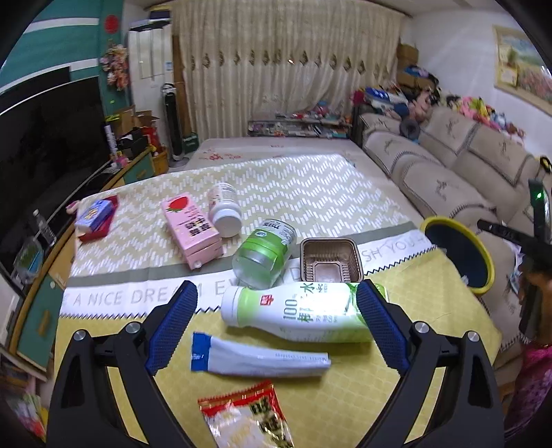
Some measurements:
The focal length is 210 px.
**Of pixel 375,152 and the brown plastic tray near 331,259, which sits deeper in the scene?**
pixel 375,152

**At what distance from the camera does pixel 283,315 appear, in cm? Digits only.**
15.8

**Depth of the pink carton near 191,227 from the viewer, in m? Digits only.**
0.246

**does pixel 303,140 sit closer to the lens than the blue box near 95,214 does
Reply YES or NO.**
NO

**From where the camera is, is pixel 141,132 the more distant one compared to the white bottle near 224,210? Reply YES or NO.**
YES

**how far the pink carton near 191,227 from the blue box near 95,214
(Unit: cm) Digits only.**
22.2

